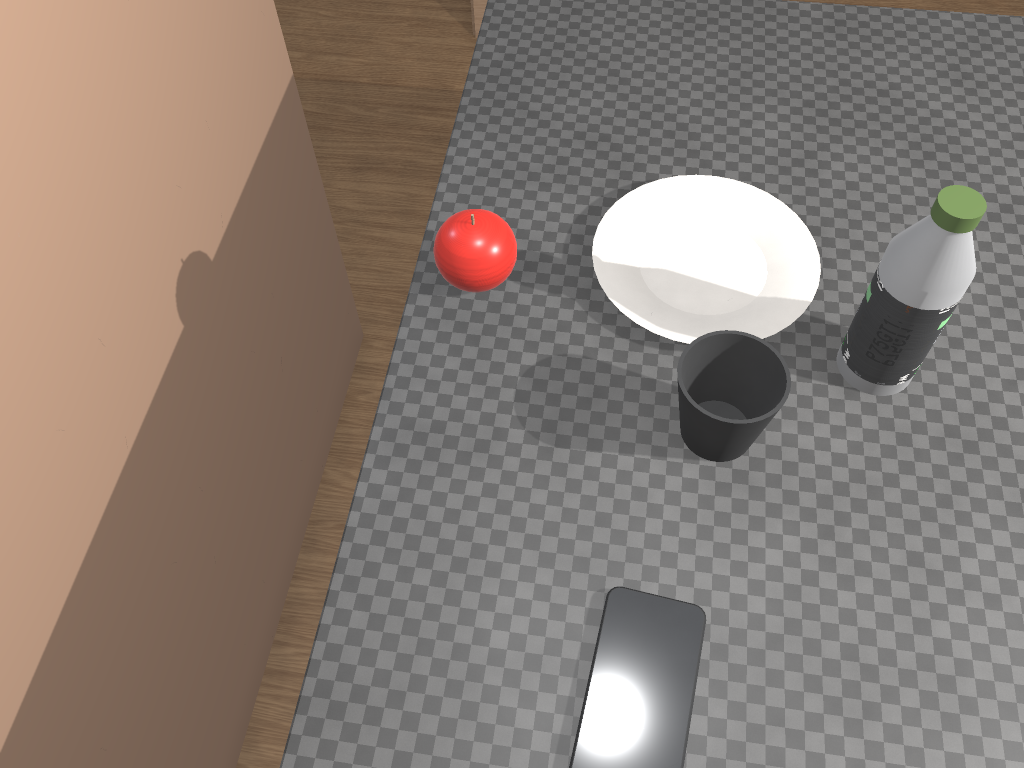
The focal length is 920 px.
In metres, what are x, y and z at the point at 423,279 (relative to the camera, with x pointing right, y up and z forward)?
(-0.077, 0.091, 0.797)

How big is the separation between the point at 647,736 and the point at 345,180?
1.54 meters

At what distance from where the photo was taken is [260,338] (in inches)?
46.99

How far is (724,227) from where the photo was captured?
81.7 centimetres

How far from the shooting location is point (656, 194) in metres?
0.83

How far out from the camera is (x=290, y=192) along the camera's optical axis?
1242mm

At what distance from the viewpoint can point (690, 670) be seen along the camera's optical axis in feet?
1.96

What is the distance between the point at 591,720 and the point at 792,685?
13.5 cm

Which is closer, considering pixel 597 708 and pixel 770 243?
pixel 597 708

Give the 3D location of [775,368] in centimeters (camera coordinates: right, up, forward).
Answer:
(18.9, 1.1, 65.7)

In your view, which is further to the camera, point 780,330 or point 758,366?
point 780,330

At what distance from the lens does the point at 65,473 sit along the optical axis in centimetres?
78.9

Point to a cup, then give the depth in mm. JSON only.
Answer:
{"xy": [729, 391], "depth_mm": 706}

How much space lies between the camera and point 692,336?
738mm

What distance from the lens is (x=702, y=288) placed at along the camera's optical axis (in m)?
0.78

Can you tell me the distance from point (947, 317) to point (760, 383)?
13.5 cm

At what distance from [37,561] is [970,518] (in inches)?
28.92

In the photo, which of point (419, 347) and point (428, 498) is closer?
point (428, 498)
